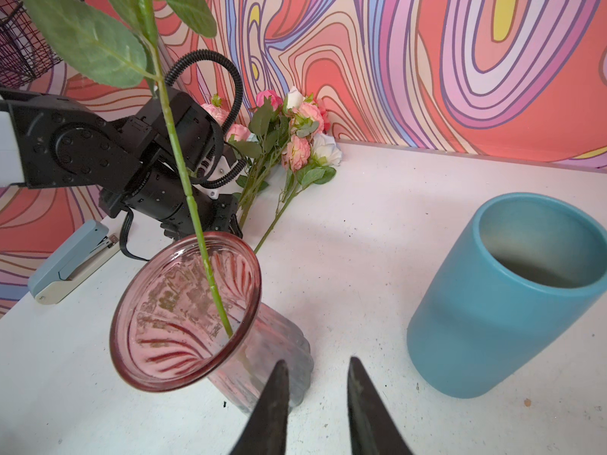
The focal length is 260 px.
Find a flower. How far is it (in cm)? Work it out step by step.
Location: (326, 154)
Edges: (327, 164), (328, 135)
Size in pixels = √((328 − 327)² + (164 − 135)²) = 29 px
True size ≈ 5.8 cm
Depth = focal length × true size ÷ size in pixels = 260 × 5.8 ÷ 29 = 52.0 cm
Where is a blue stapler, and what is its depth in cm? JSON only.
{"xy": [89, 247], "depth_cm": 46.3}
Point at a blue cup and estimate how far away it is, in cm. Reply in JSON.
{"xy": [531, 262], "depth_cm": 19.1}
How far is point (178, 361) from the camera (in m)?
0.163
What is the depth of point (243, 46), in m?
0.586
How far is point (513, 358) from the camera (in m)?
0.187
